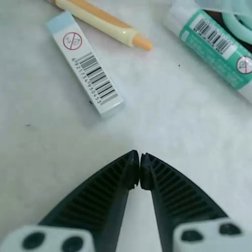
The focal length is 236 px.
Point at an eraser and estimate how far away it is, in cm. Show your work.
Pixel: (84, 68)
Edge pixels: (72, 70), (96, 56)
Span in the image = sqrt((96 - 72)^2 + (70 - 56)^2) = 28 px
Physical span ≈ 1.5 cm
Distance = focal length * physical span / span in the image = 236 * 1.5 / 28 = 12.6 cm
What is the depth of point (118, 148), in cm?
14.0
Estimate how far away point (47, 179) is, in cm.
13.6
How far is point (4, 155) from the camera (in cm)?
13.7
